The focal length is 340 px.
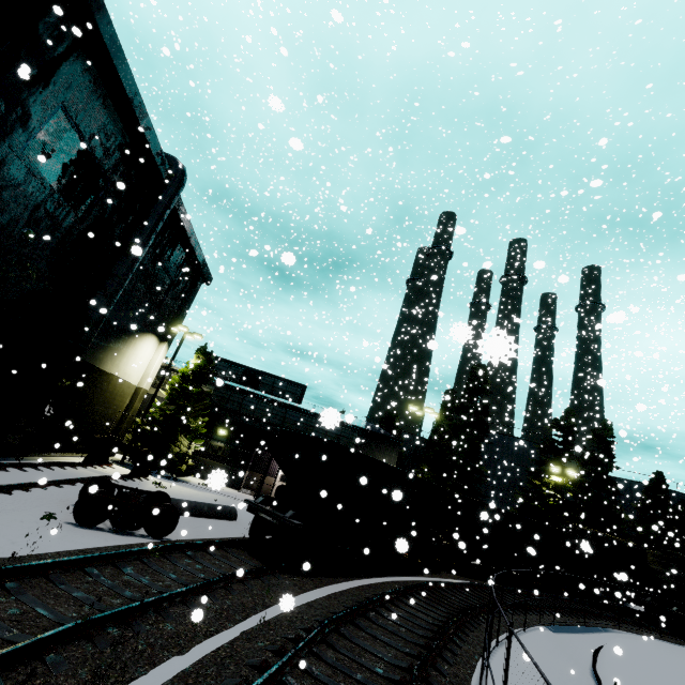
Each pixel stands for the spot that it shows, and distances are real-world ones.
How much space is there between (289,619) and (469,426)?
33.4 m

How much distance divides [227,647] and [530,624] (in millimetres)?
14698

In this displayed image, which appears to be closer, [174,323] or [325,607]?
[325,607]

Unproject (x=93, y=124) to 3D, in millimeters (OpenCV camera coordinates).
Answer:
(-10393, -9097, 14305)

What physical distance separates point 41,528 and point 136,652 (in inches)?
231

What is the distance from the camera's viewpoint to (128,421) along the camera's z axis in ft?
81.8

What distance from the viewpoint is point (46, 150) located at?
42.1 ft

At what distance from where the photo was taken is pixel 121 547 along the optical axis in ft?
30.1

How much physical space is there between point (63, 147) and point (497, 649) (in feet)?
77.0

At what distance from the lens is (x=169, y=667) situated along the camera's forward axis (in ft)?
17.5

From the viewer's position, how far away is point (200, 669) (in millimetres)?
5453

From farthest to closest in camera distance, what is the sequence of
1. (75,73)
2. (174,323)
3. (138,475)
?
(174,323)
(138,475)
(75,73)

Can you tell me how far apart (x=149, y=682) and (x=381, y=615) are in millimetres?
7070

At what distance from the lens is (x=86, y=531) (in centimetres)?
963

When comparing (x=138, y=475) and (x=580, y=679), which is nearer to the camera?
(x=580, y=679)

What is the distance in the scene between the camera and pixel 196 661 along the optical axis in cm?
565

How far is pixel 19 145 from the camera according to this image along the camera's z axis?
38.4 feet

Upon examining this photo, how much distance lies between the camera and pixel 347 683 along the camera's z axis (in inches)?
244

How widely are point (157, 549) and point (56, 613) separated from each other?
3.77m

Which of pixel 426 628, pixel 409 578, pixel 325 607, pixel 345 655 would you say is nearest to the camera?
pixel 345 655

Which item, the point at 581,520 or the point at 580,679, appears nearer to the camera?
the point at 580,679

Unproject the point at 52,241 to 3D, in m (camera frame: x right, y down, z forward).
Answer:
(-12.05, -4.21, 14.26)

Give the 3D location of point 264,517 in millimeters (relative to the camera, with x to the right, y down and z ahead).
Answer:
(-2777, 6263, 12258)
